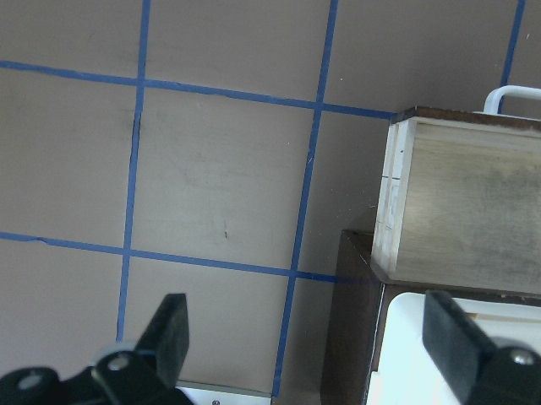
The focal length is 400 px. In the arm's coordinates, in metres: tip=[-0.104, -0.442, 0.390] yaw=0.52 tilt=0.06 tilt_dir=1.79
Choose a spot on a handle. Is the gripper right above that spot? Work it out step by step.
Handle: at (522, 92)
Spot straight below the gripper: (287, 187)
Error right in the image ≈ 0.222 m
Error up in the image ≈ 0.107 m
Image right, in the arm's axes = (cos(yaw), sin(yaw)) = (cos(0.52), sin(0.52)) = (0.868, 0.497)
Image up, in the arm's axes = (-sin(yaw), cos(yaw)) = (-0.497, 0.868)
Move = error right × image right + error up × image up = 0.222 × (0.868, 0.497) + 0.107 × (-0.497, 0.868) = (0.140, 0.203) m
New position = tip + move = (-0.104, -0.442) + (0.140, 0.203) = (0.036, -0.239) m
Distance to move = √(0.140² + 0.203²) = 0.247 m
Lined up (within 0.02 m)? 0.247 ≥ 0.02, so no
